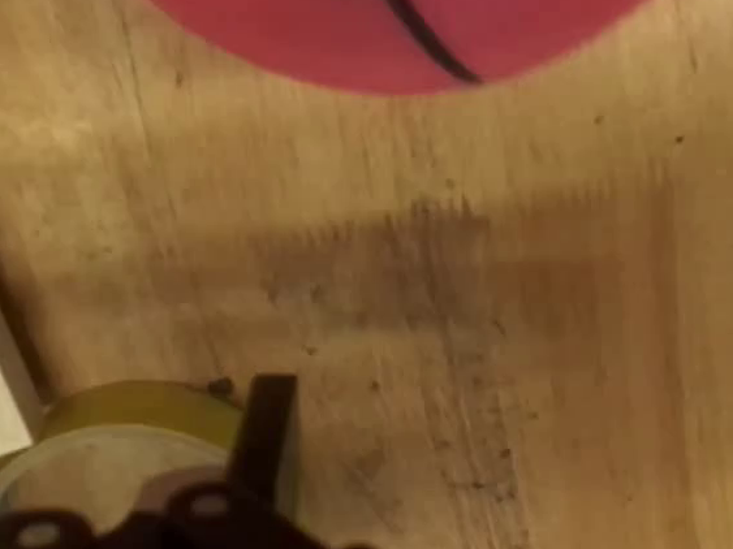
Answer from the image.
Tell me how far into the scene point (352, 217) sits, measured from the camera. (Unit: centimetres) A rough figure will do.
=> Estimated at 23 cm.
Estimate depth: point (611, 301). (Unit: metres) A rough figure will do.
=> Approximately 0.24 m.
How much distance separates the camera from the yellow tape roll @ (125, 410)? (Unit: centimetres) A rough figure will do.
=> About 23 cm.
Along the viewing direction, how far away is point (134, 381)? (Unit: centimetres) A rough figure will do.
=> Somewhere near 24 cm.
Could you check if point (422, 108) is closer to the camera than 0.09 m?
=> no
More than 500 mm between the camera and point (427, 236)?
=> no
